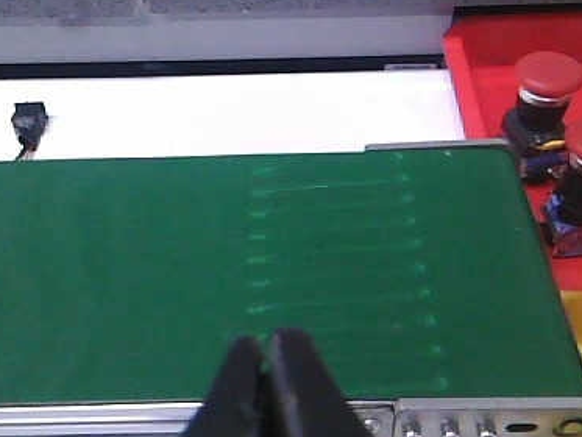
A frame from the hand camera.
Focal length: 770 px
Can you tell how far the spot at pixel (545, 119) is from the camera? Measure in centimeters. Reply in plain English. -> The z-distance from the camera to the spot at pixel (545, 119) is 44.8 centimeters.
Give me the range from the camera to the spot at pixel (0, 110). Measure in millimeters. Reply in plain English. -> Relative to the camera, the spot at pixel (0, 110) sits at a depth of 558 millimeters.
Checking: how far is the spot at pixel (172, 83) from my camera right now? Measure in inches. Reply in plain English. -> The distance between the lens and the spot at pixel (172, 83) is 22.6 inches.
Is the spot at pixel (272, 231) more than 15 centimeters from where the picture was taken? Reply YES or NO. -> YES
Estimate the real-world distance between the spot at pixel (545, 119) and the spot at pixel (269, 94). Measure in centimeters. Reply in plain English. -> From the spot at pixel (545, 119) to the spot at pixel (269, 94) it is 20.1 centimeters.
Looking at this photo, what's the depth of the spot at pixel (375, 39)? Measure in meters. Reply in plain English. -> Along the camera's viewing axis, the spot at pixel (375, 39) is 0.567 meters out.
